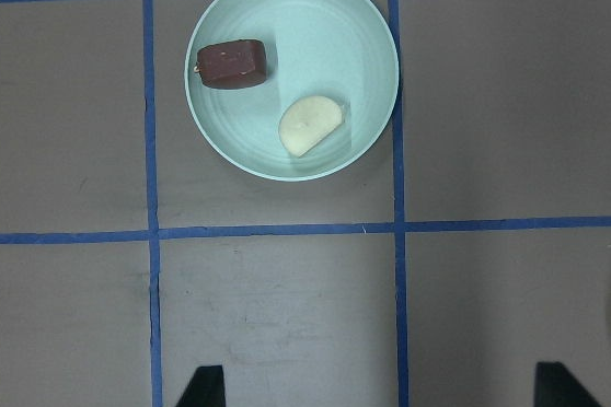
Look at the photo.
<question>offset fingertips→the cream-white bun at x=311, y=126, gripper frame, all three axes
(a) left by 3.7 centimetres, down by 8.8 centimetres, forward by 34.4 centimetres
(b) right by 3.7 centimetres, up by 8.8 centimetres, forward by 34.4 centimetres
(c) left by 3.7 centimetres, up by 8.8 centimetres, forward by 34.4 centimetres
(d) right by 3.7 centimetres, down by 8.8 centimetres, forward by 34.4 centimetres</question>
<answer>(c)</answer>
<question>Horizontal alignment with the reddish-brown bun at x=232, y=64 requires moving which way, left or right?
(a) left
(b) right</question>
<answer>(a)</answer>
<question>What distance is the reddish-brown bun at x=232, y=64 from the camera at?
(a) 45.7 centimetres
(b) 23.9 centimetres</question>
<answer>(a)</answer>
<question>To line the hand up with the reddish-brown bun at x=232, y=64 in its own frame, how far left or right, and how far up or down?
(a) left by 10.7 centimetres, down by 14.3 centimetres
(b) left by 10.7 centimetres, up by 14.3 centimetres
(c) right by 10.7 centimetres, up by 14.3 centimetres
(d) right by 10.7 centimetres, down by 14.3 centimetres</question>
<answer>(b)</answer>
